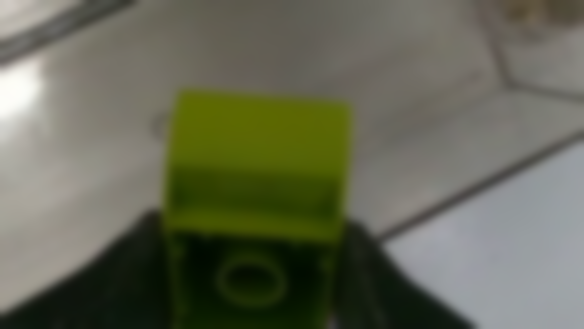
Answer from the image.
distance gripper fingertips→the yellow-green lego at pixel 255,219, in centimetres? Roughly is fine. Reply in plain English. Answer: Distance from the fingertips to the yellow-green lego at pixel 255,219: 2cm.
